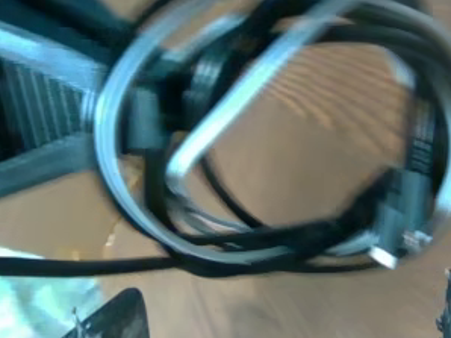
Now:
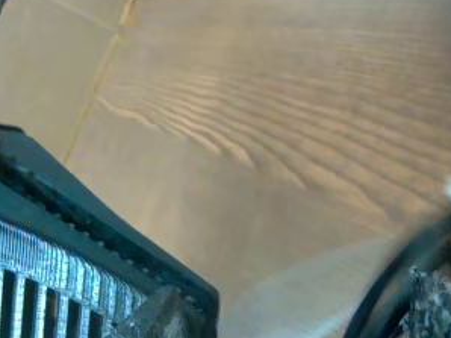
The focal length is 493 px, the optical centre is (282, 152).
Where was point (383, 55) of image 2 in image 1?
out of view
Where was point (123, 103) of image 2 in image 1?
hidden
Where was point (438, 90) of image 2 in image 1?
out of view
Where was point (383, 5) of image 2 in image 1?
out of view
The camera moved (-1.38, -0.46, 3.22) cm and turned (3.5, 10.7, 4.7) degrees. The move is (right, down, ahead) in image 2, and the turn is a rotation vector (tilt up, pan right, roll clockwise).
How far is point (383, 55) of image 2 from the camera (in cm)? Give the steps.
In image 1: out of view, so can't triangulate
Estimated depth ≈ 38.6 cm
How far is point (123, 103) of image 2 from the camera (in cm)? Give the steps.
In image 1: hidden, so can't triangulate
Estimated depth ≈ 74.4 cm
